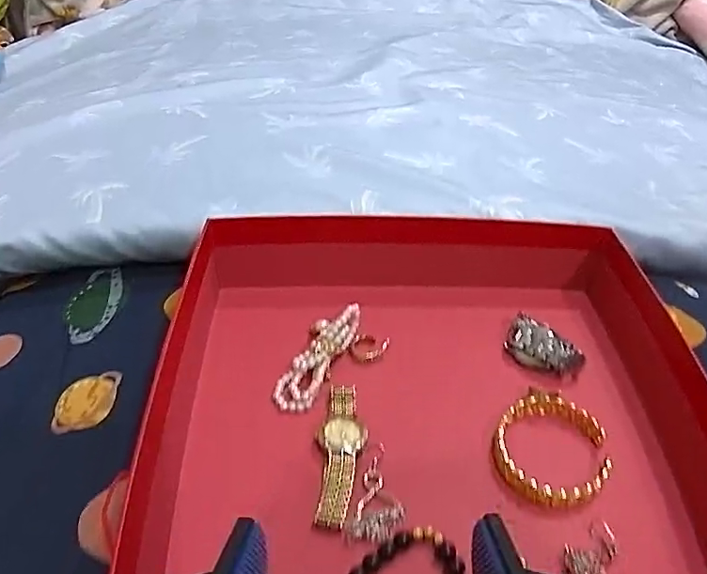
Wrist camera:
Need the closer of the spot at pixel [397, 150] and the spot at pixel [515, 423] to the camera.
spot at pixel [515, 423]
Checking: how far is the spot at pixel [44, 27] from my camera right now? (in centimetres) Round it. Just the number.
92
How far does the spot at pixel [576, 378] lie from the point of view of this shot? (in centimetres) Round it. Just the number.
29
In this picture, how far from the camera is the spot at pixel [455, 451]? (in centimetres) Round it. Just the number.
25
